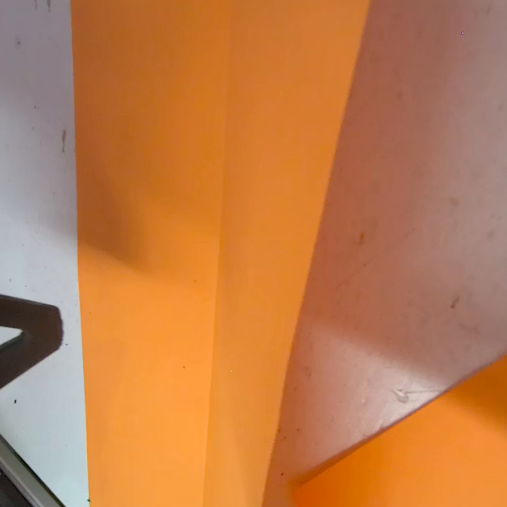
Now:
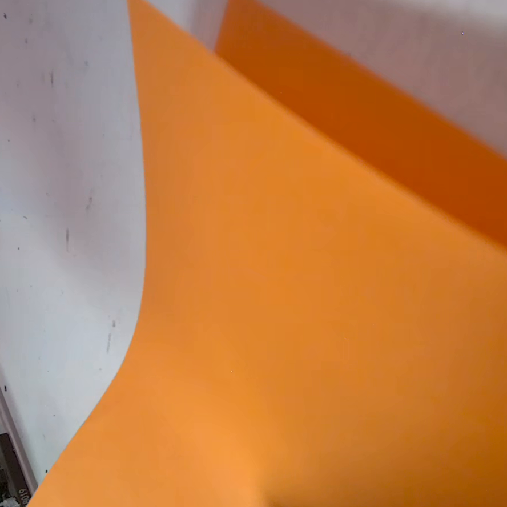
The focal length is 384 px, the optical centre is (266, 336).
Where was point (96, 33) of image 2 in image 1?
out of view
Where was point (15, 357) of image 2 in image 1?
out of view
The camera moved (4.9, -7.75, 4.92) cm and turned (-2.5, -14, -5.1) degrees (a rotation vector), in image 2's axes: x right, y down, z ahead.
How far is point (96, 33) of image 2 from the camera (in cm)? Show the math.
Same point in image 1: out of view, so can't triangulate
Depth by eye ≈ 12.4 cm
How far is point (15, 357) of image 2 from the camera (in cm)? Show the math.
Same point in image 1: out of view, so can't triangulate
Depth by eye ≈ 31.9 cm
